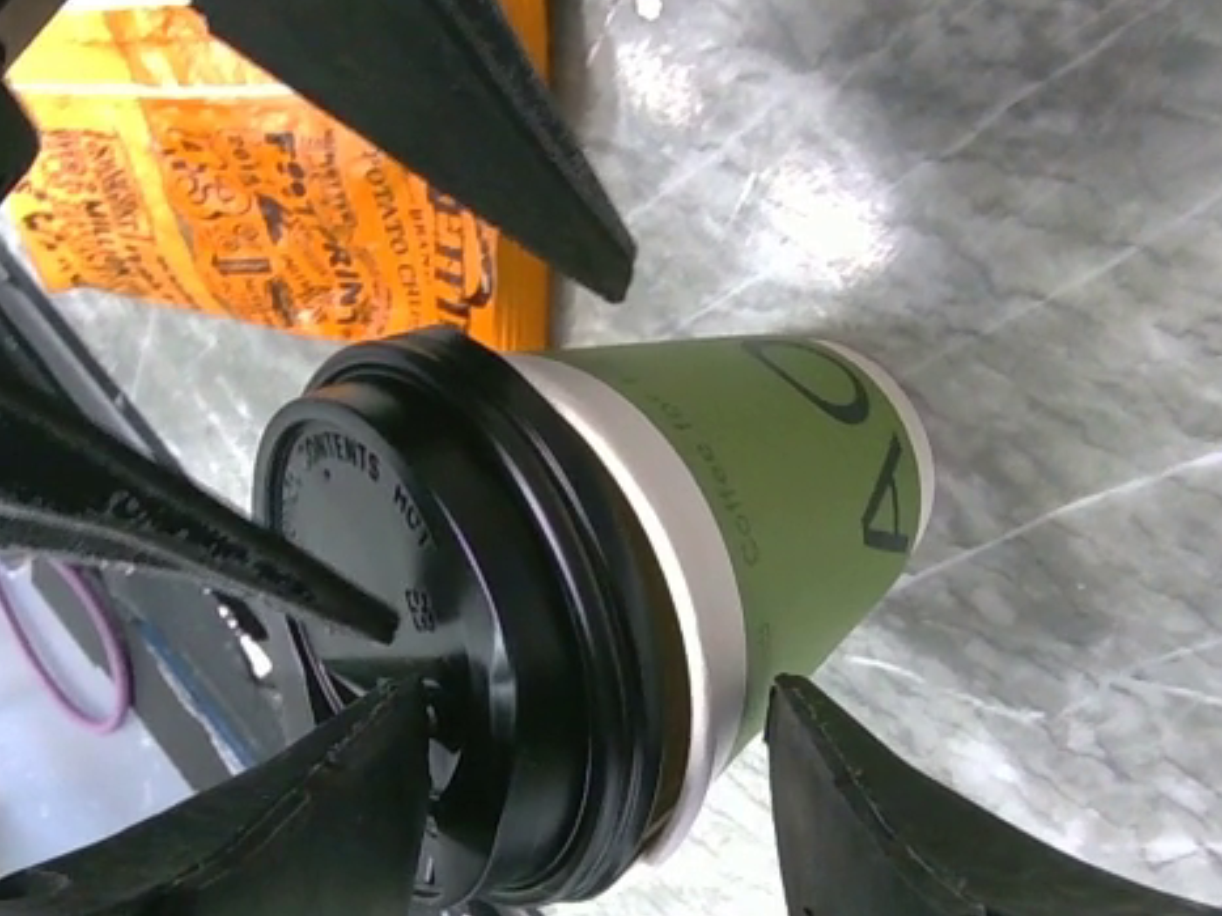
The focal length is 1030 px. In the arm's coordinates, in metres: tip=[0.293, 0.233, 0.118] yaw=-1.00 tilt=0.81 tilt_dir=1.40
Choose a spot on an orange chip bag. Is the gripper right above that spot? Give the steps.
Orange chip bag: pixel (189, 184)
Going straight down, the gripper lands at: (600, 692)
Error right in the image: about -0.214 m
Error up in the image: about 0.067 m
Image right, in the arm's axes = (cos(yaw), sin(yaw)) = (cos(-1.00), sin(-1.00)) = (0.540, -0.841)
Image up, in the arm's axes = (-sin(yaw), cos(yaw)) = (0.841, 0.540)
Move = error right * image right + error up * image up = -0.214 * (0.540, -0.841) + 0.067 * (0.841, 0.540) = (-0.059, 0.216) m
Goal = tip + move = (0.293, 0.233) + (-0.059, 0.216) = (0.234, 0.449) m
Length of the move = sqrt((-0.059)^2 + 0.216^2) = 0.224 m
Lined up (within 0.02 m)? 0.224 >= 0.02, so no
